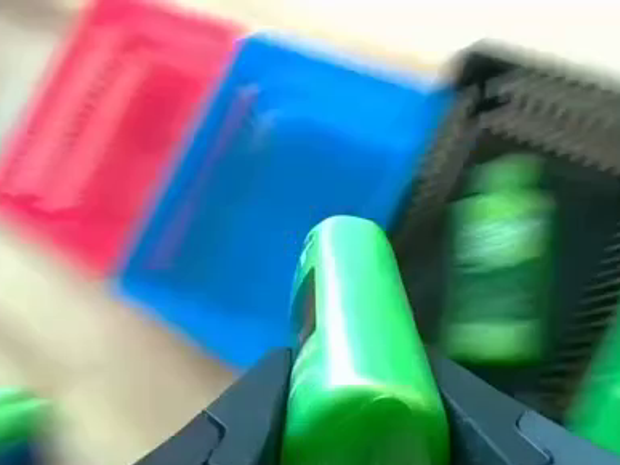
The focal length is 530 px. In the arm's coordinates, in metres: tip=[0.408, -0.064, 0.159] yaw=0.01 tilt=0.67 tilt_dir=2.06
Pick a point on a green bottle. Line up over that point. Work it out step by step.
Green bottle: pixel (350, 403)
Where the gripper would land: (358, 377)
Error right in the picture ≈ 0.008 m
Error up in the picture ≈ -0.005 m
Picture right, in the arm's axes = (cos(yaw), sin(yaw)) = (cos(0.01), sin(0.01)) = (1.000, 0.010)
Picture up, in the arm's axes = (-sin(yaw), cos(yaw)) = (-0.010, 1.000)
Move = error right · picture right + error up · picture up = 0.008 · (1.000, 0.010) + (-0.005) · (-0.010, 1.000) = (0.008, -0.005) m
Target = tip + move = (0.408, -0.064) + (0.008, -0.005) = (0.416, -0.069) m
Length of the move = √(0.008² + (-0.005)²) = 0.009 m
Lined up before the move (within 0.02 m)? 0.009 < 0.02, so yes
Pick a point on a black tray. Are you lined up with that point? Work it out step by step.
Black tray: pixel (550, 129)
Where the gripper would land: (358, 377)
Error right in the picture ≈ 0.058 m
Error up in the picture ≈ 0.124 m
Picture right, in the arm's axes = (cos(yaw), sin(yaw)) = (cos(0.01), sin(0.01)) = (1.000, 0.010)
Picture up, in the arm's axes = (-sin(yaw), cos(yaw)) = (-0.010, 1.000)
Move = error right · picture right + error up · picture up = 0.058 · (1.000, 0.010) + 0.124 · (-0.010, 1.000) = (0.057, 0.125) m
Target = tip + move = (0.408, -0.064) + (0.057, 0.125) = (0.465, 0.061) m
Length of the move = √(0.057² + 0.125²) = 0.137 m
Lined up (within 0.02 m)? 0.137 ≥ 0.02, so no
